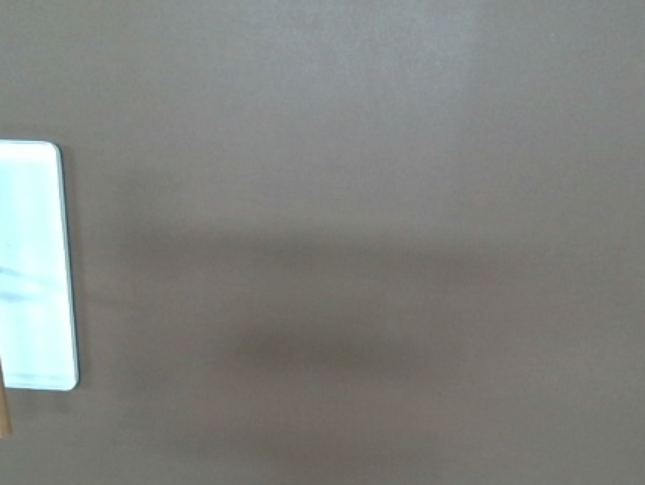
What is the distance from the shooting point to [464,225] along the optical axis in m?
0.528

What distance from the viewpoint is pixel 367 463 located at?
0.582 metres

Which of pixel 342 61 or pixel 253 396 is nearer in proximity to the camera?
pixel 342 61

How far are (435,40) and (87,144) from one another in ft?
1.030

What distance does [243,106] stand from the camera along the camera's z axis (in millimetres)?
515

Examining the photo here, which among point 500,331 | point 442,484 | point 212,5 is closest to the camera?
point 212,5

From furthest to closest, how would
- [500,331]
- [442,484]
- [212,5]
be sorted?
1. [442,484]
2. [500,331]
3. [212,5]

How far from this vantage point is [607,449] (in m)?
0.568

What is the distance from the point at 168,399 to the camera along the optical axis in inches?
22.65

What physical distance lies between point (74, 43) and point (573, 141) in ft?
1.423

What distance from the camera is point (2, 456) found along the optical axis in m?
0.597

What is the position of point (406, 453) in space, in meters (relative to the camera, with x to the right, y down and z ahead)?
(0.085, 0.213, 0.578)

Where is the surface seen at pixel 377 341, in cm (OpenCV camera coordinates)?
(5.3, 9.5, 55.5)

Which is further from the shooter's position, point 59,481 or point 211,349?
point 59,481

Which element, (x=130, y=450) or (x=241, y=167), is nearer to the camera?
(x=241, y=167)

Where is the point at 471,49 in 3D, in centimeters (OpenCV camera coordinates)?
(12.4, -15.9, 49.8)

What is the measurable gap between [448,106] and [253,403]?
33.3cm

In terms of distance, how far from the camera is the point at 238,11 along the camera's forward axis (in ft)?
1.639

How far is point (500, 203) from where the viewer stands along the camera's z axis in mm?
523

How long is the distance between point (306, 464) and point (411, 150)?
327 mm

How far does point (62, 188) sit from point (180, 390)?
8.65 inches

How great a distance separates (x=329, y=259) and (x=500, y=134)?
0.607 ft

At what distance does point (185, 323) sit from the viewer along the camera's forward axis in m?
0.558
